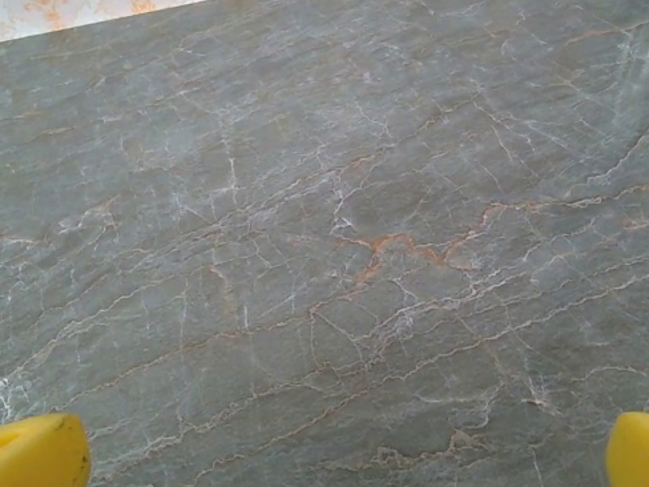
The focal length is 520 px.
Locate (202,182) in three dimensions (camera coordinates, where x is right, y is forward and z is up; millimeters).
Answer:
(-59, 253, 29)

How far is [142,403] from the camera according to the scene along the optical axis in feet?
0.601

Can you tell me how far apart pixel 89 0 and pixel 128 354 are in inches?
13.06

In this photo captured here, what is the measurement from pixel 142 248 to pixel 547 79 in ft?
0.704

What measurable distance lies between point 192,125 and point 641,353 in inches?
9.28

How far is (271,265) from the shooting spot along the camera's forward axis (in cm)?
21.3

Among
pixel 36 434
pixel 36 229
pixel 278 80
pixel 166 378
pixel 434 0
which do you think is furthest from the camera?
pixel 434 0

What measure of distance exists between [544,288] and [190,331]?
13.2 centimetres

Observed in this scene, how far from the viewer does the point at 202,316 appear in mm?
203

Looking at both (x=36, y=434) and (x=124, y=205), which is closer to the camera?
(x=36, y=434)

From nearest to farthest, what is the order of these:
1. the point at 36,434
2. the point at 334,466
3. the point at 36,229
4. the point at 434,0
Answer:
the point at 36,434, the point at 334,466, the point at 36,229, the point at 434,0

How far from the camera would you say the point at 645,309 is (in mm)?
172

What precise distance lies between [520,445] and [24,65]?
0.390 m

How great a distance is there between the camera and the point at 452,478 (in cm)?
14.9

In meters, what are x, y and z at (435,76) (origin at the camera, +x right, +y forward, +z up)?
(0.060, 0.278, 0.090)

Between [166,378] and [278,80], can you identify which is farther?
[278,80]

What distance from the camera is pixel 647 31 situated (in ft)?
0.896

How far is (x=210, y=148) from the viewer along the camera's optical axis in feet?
0.888

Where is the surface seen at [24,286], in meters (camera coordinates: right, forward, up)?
(-0.130, 0.229, -0.019)

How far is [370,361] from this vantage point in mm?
178

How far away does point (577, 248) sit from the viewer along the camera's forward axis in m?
0.192

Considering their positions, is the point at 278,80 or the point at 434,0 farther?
the point at 434,0

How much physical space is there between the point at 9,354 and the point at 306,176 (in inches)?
5.59
